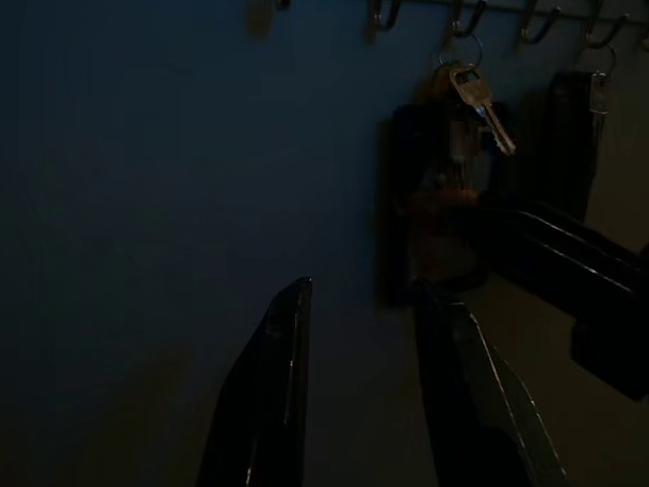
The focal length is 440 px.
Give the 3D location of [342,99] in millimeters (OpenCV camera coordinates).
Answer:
(8, -61, 182)

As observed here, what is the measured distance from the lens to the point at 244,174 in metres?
0.176

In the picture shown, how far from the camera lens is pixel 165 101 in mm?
156

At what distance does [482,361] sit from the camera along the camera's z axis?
0.074 metres

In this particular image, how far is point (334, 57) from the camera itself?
174 mm

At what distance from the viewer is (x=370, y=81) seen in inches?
7.27

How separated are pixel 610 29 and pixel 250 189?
0.208 metres

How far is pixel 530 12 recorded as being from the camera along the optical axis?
0.200m

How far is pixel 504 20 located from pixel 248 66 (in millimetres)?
123

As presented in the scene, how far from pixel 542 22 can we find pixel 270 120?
0.476 feet

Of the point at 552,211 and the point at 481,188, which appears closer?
the point at 552,211

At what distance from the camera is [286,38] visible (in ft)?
0.536

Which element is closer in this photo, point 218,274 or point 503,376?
point 503,376

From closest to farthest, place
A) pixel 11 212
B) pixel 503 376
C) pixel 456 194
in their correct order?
pixel 503 376, pixel 11 212, pixel 456 194

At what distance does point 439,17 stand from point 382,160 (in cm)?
6.5

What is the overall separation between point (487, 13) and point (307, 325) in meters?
0.175

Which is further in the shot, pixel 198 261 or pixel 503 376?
pixel 198 261

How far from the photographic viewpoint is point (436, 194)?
194 mm

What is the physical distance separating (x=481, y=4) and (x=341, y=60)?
7.0 cm

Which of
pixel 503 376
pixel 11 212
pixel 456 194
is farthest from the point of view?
pixel 456 194

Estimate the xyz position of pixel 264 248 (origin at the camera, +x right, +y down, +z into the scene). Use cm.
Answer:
(-2.6, 0.2, 19.0)

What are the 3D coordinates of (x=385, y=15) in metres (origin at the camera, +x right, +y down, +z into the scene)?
(0.025, -0.093, 0.175)

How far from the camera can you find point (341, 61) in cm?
17.6
